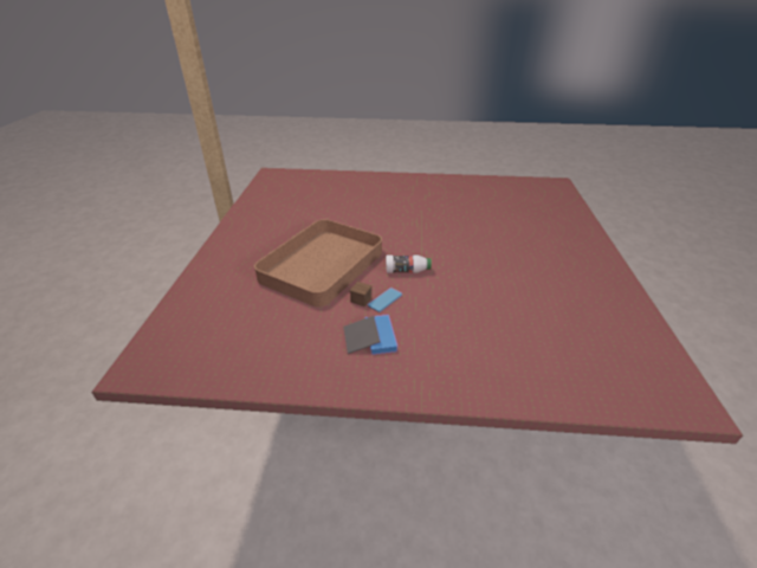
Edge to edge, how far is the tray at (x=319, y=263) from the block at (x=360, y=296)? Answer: approx. 3.9 cm
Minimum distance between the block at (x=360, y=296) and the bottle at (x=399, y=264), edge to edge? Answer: approx. 9.6 cm
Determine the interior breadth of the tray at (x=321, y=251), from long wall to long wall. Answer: approx. 21.0 cm
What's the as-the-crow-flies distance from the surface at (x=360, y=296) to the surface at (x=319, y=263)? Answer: approx. 20.7 cm
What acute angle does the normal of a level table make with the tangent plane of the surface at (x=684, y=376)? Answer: approx. 90 deg
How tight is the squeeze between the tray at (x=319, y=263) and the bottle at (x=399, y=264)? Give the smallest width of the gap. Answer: approx. 3.9 cm
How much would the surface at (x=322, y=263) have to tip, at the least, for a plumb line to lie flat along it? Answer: approx. 90 deg
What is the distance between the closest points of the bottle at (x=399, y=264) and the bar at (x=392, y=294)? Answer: approx. 5.7 cm
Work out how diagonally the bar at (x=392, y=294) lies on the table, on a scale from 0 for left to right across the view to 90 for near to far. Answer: approx. 49 deg
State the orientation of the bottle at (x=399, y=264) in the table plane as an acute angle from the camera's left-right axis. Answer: approx. 2 deg
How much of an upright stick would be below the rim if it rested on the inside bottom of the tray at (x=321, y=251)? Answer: approx. 4.0 cm
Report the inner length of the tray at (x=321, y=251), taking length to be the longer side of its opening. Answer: approx. 28.9 cm
